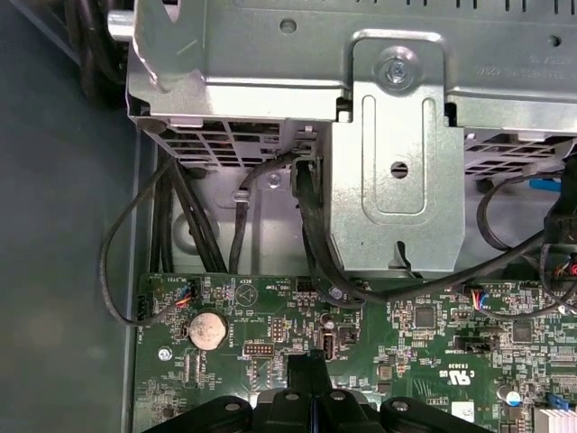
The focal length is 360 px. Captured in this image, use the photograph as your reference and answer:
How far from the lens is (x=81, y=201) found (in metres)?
0.144

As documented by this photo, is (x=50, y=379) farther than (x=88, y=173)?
No

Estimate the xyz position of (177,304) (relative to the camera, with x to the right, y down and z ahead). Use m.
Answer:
(-0.055, 0.042, 0.179)

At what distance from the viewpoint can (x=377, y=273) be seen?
130 millimetres

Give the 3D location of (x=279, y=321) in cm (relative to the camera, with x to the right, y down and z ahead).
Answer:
(-0.4, 5.7, 20.1)

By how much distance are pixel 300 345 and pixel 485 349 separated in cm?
10.6

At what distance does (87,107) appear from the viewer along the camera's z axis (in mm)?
146

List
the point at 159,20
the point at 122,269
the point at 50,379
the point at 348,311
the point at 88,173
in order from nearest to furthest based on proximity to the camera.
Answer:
the point at 159,20
the point at 50,379
the point at 88,173
the point at 122,269
the point at 348,311

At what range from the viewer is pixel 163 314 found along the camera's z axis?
184 millimetres

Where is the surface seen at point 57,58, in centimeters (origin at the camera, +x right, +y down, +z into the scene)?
(-8.2, -5.8, 12.6)

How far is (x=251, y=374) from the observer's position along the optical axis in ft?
0.652

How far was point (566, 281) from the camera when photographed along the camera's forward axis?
0.665ft

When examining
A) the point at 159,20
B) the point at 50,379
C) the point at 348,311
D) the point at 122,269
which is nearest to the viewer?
the point at 159,20

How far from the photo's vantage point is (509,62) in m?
0.130

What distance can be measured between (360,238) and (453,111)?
0.060m

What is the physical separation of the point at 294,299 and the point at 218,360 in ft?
0.177

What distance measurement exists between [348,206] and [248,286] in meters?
0.098

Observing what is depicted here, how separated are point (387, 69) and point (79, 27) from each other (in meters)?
0.105

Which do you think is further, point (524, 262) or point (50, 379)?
point (524, 262)

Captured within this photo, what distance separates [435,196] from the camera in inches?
4.96

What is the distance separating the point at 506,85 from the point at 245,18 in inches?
3.85

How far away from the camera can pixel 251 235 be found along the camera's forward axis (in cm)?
21.9

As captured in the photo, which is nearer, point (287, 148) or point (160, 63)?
point (160, 63)
